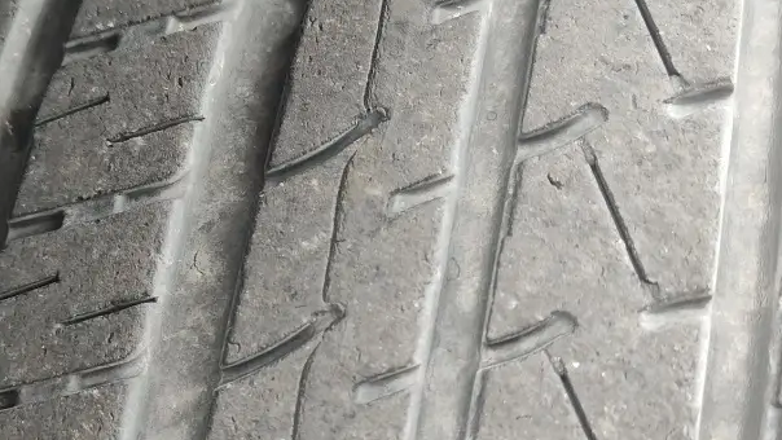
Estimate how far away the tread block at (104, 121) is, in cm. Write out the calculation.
Opposite edges: (15, 215), (216, 26)
Physical span ≈ 4.3 cm
Span in pixels = √((216 − 15)² + (215 − 26)²) = 276 px
Focal length ≈ 880 px
Depth = focal length × physical span ÷ span in pixels = 880 × 4.3 ÷ 276 = 13.7 cm
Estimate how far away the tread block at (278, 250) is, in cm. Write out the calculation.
Opposite edges: (345, 160), (229, 365)
Physical span ≈ 3.4 cm
Span in pixels = √((345 − 229)² + (365 − 160)²) = 236 px
Depth = focal length × physical span ÷ span in pixels = 880 × 3.4 ÷ 236 = 12.7 cm
